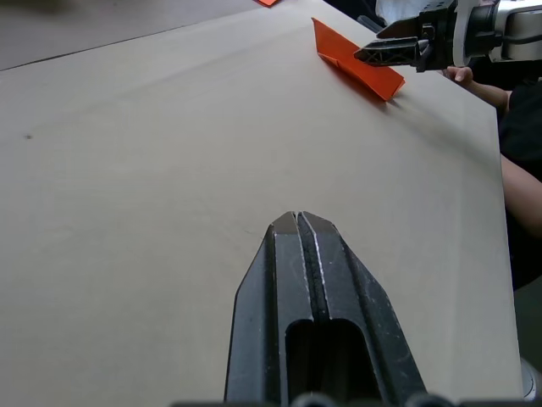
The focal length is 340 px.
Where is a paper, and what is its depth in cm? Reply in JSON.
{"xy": [335, 50], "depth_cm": 43.2}
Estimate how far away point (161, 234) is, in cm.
18.1
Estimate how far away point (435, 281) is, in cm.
24.0
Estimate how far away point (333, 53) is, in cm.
43.4
